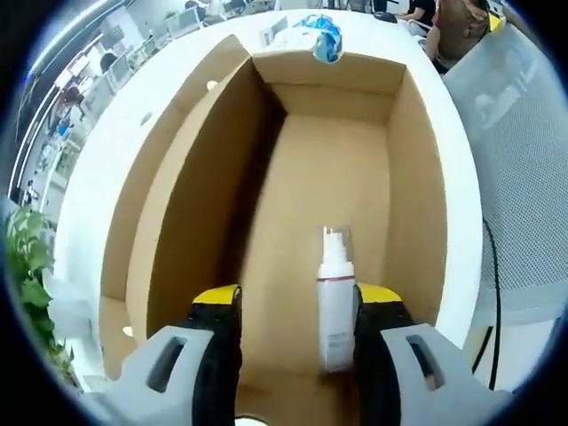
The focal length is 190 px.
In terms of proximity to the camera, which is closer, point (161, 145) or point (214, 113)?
point (214, 113)

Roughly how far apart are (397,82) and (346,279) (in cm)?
18.0

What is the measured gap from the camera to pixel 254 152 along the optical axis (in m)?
0.189

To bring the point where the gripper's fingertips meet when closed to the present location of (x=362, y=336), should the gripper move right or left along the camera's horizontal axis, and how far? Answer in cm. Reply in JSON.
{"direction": "right", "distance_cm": 3.3}

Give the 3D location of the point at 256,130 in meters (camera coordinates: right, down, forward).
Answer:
(-0.037, -0.080, 0.186)

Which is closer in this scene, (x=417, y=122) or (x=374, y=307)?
(x=374, y=307)

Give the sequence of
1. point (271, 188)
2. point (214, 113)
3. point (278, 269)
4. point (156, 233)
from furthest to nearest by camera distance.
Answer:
point (271, 188)
point (278, 269)
point (214, 113)
point (156, 233)

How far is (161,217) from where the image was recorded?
0.094 m

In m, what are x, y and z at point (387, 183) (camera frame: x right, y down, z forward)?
(0.096, -0.023, 0.172)

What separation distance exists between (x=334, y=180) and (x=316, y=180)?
0.057 feet

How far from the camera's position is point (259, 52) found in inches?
5.38

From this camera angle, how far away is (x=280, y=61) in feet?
0.457

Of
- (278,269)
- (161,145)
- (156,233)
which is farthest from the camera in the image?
(161,145)

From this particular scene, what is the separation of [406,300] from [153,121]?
0.459 meters

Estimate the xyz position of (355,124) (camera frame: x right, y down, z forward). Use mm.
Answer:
(75, -96, 199)

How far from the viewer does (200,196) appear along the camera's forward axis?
0.409 feet

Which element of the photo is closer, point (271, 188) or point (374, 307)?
point (374, 307)

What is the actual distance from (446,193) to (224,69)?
233 millimetres

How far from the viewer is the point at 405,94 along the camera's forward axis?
0.407 feet

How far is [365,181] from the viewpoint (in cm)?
17.5

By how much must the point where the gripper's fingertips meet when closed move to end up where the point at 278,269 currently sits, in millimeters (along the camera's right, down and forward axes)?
(-10, 6, 35)

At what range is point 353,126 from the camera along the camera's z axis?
0.198 metres

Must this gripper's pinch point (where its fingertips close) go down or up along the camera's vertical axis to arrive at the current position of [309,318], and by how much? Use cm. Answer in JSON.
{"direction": "down", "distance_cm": 4.7}

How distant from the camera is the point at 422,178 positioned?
103 millimetres

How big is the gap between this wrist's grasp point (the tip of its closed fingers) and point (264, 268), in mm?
44

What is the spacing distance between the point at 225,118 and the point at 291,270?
0.463 feet

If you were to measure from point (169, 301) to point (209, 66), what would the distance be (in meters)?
0.237
